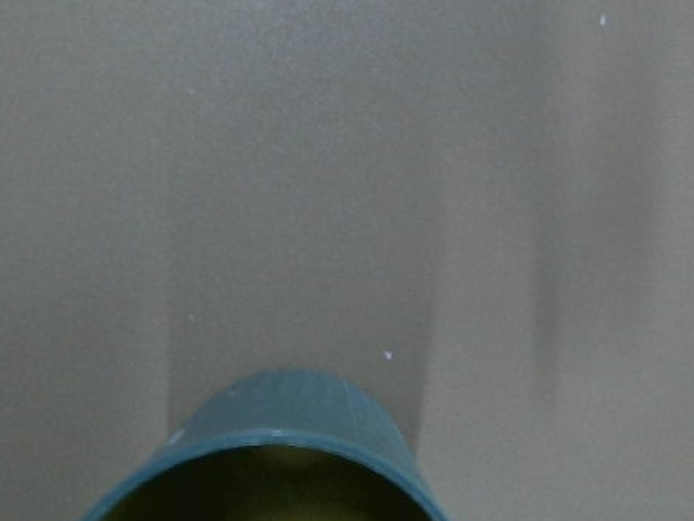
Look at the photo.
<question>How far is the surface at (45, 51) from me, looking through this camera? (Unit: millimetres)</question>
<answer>~218 mm.</answer>
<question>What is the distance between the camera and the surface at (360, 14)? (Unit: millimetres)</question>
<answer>~219 mm.</answer>
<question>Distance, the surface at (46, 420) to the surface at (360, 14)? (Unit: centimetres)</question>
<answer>~15.4 cm.</answer>
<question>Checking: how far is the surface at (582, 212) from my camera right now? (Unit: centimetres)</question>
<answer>~22.0 cm.</answer>
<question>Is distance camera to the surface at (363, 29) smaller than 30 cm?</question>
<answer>Yes.</answer>
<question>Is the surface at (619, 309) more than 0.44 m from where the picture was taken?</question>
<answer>No.</answer>
